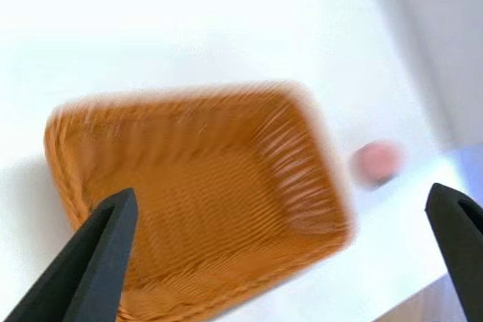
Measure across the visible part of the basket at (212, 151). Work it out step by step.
Real size ≈ 20.0 cm
Edge pixels: (158, 98), (244, 300)
Size in pixels = √((244 − 158)² + (300 − 98)²) = 220 px
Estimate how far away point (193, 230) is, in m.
0.47
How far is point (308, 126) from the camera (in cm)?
50.8
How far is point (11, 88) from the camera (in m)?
0.41
